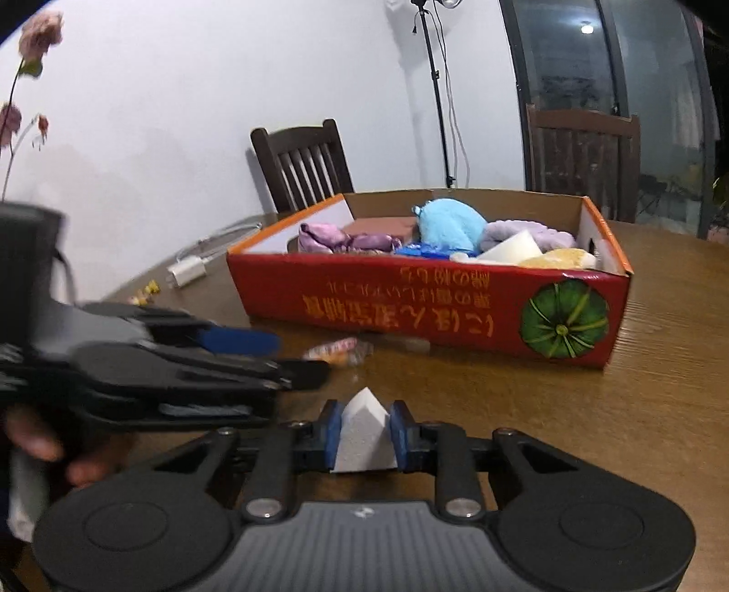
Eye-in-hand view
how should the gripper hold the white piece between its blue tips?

gently, without squashing it

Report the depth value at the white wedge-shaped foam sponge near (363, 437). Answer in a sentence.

The range from the camera to the white wedge-shaped foam sponge near (363, 437) is 13.9 centimeters.

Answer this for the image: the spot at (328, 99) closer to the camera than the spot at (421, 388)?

no

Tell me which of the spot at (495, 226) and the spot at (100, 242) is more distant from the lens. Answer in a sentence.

Of the spot at (495, 226) and the spot at (100, 242), the one sitting further away is the spot at (100, 242).

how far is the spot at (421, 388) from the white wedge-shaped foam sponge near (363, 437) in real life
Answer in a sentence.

The direct distance between the white wedge-shaped foam sponge near (363, 437) and the spot at (421, 388) works out to 7.9 centimeters.

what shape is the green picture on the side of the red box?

roughly round

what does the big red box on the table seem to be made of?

cardboard

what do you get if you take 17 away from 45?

45 minus 17 is 28.

